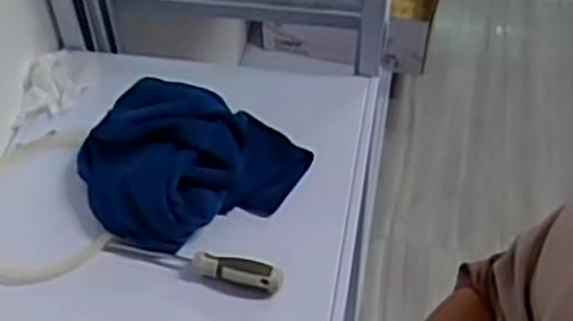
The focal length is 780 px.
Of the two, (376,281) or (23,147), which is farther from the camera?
(376,281)

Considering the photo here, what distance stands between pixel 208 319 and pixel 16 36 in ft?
1.462

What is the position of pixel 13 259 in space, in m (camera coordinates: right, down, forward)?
(-0.279, 0.101, 0.781)

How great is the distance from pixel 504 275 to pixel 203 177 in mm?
391

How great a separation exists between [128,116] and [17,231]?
166 millimetres

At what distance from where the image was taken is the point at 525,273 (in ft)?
1.466

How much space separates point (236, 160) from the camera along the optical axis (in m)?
0.805

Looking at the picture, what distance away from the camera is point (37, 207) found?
2.650ft

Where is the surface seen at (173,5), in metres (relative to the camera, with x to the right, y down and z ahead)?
(-0.145, -0.199, 1.005)

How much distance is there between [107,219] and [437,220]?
4.369 feet

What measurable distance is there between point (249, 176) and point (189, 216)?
8.0cm

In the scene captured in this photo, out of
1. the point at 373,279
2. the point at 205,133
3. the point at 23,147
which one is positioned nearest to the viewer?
the point at 205,133

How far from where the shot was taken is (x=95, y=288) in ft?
2.526

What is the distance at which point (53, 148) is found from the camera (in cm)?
89.0

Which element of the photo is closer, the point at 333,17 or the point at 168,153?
the point at 168,153

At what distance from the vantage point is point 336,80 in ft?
3.045

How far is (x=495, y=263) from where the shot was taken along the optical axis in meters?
0.486

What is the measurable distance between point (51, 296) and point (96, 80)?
1.004ft

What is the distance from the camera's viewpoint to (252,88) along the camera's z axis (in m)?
0.882

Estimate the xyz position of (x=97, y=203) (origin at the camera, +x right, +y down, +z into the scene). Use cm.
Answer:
(-19.7, 4.5, 80.7)

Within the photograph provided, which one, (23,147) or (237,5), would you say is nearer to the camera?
(23,147)

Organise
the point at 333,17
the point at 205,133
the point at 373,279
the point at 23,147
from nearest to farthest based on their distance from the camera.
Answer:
the point at 205,133 → the point at 23,147 → the point at 333,17 → the point at 373,279

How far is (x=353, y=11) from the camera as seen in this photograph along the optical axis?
98.9 cm
